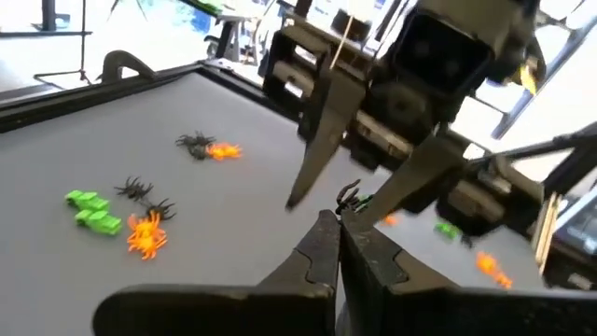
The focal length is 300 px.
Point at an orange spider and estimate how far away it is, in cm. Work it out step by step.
Position in the image: (220, 150)
Opposite edges: (207, 151), (241, 151)
Span in pixels = 241 - 207 = 34 px
Real span: about 5.0 cm
Distance = focal length * real span / span in pixels = 300 * 5.0 / 34 = 44.1 cm
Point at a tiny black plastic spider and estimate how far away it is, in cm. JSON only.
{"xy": [135, 190], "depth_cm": 30.2}
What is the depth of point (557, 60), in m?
2.77
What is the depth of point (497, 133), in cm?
311.5
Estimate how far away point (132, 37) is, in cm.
281.1
